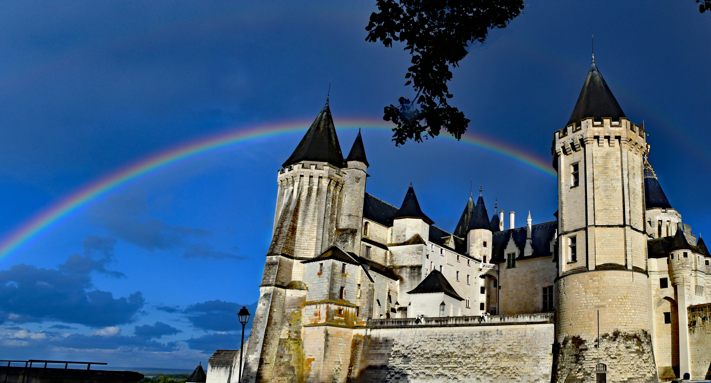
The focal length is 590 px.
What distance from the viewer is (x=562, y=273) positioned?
3379cm

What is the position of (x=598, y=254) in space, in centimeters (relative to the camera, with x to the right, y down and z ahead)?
(1334, 345, 3233)

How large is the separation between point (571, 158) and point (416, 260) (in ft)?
52.8

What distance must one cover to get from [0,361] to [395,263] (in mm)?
31500

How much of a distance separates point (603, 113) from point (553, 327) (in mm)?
12873

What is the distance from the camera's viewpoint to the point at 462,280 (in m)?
51.9

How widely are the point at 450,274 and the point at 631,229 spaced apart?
65.2ft

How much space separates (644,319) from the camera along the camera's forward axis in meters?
31.0

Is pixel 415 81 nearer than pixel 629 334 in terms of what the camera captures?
Yes

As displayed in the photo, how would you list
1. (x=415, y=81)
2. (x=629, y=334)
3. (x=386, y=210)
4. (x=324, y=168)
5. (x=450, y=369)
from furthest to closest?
(x=386, y=210), (x=324, y=168), (x=450, y=369), (x=629, y=334), (x=415, y=81)

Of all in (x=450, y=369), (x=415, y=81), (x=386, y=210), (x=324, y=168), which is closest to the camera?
(x=415, y=81)

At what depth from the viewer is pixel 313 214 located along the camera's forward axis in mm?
44949

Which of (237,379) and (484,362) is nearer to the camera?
(484,362)

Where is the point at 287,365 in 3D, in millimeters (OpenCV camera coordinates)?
(-4541, 11580, 39804)

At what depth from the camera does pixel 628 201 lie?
32.9 meters

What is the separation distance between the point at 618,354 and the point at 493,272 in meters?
23.8

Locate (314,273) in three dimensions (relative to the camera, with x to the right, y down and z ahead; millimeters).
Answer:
(-2828, 5727, 41577)

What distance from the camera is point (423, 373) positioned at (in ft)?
122

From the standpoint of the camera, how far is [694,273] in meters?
36.6

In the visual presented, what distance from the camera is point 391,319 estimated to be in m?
40.1

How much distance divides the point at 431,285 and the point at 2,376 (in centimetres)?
2981

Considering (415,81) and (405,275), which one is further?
(405,275)

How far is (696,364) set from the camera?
34.3 metres
